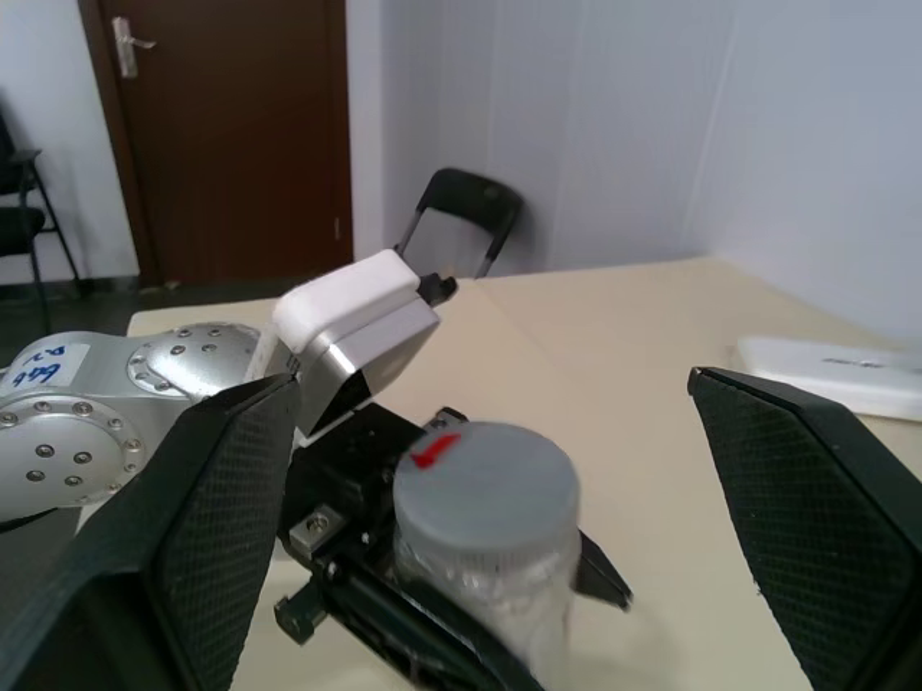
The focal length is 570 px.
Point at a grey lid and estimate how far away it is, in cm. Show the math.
Pixel: (494, 507)
Endpoints: (394, 496), (578, 496)
Apparent size = 578 - 394 = 184 px
Physical size ≈ 4.7 cm
Depth = focal length · physical size / apparent size = 570 · 4.7 / 184 = 14.6 cm
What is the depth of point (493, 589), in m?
0.132
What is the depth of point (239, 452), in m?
0.075
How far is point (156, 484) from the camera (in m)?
0.064
